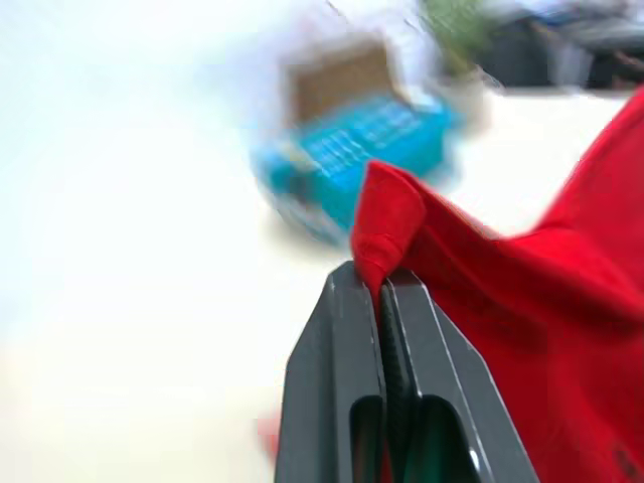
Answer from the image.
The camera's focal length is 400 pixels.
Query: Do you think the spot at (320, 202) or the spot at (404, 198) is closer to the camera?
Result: spot at (404, 198)
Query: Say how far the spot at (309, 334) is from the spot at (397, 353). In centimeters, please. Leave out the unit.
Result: 1.5
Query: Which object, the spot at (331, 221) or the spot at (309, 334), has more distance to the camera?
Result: spot at (331, 221)
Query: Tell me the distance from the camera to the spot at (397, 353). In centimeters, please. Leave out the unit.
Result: 6.5
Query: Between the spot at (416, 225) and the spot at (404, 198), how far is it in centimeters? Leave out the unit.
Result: 0.7
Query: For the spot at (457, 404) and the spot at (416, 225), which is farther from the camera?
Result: spot at (416, 225)
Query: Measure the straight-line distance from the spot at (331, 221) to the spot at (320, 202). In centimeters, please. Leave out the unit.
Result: 2.4
